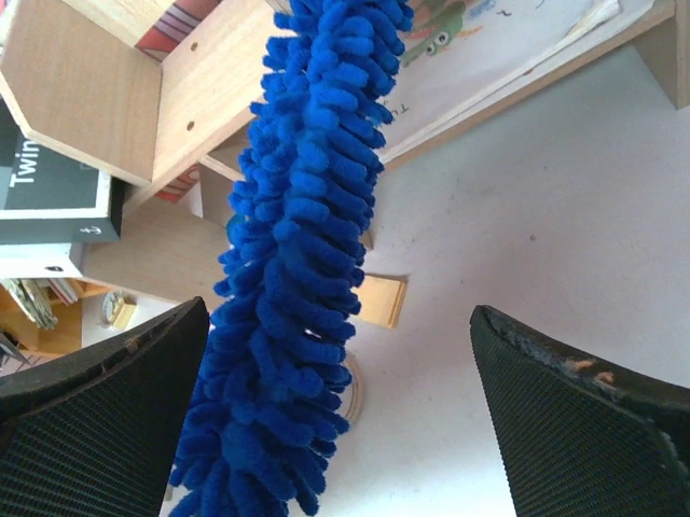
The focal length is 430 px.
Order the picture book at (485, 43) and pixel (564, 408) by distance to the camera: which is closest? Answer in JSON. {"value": "pixel (564, 408)"}
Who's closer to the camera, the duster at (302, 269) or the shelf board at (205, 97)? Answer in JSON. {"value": "duster"}
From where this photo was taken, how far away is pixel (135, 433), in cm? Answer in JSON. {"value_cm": 10}
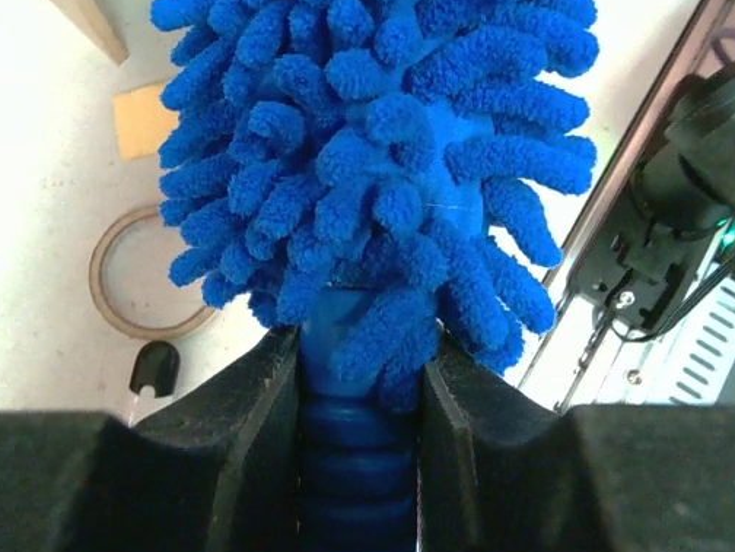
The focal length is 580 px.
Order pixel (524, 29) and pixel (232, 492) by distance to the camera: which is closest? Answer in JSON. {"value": "pixel (232, 492)"}
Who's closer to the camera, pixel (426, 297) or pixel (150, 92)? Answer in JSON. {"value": "pixel (426, 297)"}
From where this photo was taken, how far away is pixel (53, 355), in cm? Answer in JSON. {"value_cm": 37}
